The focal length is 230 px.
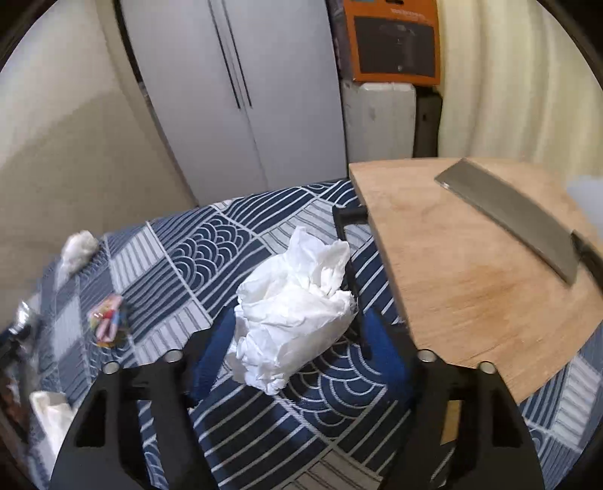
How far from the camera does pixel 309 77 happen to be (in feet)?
3.172

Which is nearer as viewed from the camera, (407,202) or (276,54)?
(407,202)

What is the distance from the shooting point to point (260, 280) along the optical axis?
11.8cm

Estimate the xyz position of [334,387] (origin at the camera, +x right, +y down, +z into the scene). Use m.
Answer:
(0.024, 0.081, 0.122)

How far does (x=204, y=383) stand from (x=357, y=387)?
0.091 m

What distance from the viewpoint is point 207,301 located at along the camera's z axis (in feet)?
0.582

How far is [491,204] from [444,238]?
0.084 metres

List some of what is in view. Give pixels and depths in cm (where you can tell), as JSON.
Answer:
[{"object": "crumpled white paper wad", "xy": [292, 313], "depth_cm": 10.0}, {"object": "cleaver", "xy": [509, 219]}, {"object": "wooden cutting board", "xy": [471, 279], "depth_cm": 12.9}]

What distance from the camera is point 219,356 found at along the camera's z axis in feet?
0.295

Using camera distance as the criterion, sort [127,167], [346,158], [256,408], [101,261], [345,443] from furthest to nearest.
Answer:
[346,158], [127,167], [101,261], [256,408], [345,443]

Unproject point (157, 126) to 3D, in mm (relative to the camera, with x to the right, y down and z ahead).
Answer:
(-798, -734, 1040)

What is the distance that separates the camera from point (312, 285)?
0.110 meters

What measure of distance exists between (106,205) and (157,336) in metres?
0.597

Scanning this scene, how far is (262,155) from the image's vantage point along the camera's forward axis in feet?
4.296

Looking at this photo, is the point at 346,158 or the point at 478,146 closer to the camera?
the point at 478,146

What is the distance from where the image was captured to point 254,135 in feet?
3.947

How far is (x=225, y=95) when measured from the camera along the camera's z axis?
39.27 inches

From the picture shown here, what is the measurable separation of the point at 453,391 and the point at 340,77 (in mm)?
1353
